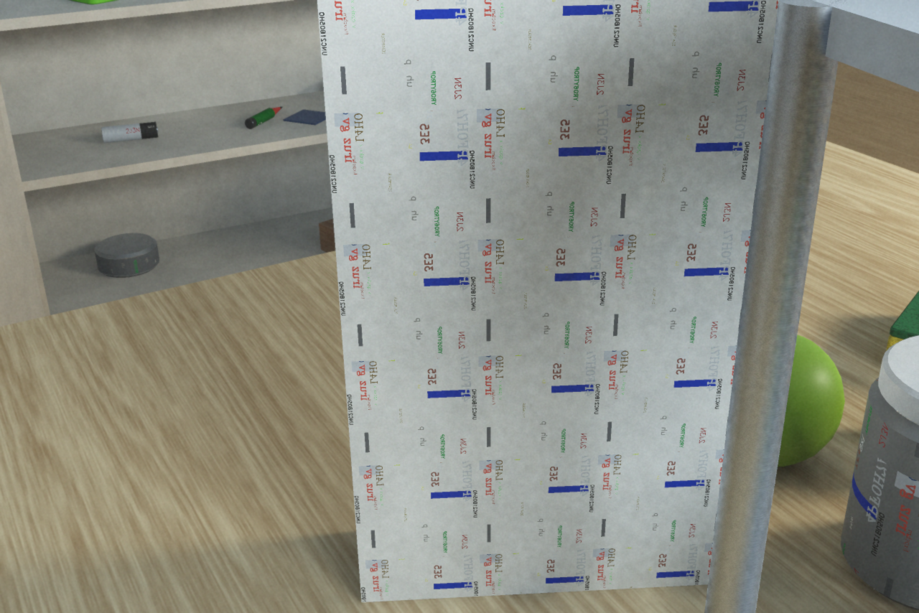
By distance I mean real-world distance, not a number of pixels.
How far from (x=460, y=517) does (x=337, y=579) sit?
0.078m

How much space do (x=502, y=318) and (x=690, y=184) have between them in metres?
0.092

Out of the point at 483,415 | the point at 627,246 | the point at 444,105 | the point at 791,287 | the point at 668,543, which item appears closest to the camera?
the point at 791,287

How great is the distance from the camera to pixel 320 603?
49.7 cm

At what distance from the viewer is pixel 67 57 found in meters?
1.422

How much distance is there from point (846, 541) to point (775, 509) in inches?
1.98

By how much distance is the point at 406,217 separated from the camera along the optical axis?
40.9cm

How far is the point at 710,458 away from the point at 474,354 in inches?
4.72

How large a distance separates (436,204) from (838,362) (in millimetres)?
390

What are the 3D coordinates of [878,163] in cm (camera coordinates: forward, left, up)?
(103.1, -41.0, 14.0)

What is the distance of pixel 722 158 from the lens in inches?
15.97

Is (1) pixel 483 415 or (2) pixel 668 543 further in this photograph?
(2) pixel 668 543

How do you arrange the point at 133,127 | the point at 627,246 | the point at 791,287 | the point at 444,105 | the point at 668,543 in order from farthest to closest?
1. the point at 133,127
2. the point at 668,543
3. the point at 627,246
4. the point at 444,105
5. the point at 791,287

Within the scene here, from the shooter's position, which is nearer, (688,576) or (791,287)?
(791,287)

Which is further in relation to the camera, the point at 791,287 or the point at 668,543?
the point at 668,543

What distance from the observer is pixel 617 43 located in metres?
0.383

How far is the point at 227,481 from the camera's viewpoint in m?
0.584

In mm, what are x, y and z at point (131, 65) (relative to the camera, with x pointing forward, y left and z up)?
(1465, 457, 335)

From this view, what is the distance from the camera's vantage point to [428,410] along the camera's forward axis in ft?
1.476

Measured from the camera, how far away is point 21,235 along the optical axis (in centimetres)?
126.1

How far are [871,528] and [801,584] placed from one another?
4.4 cm

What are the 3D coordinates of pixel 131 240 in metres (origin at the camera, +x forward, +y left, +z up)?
(1.495, 0.465, 0.093)

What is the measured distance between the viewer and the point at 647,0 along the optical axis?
0.377 metres
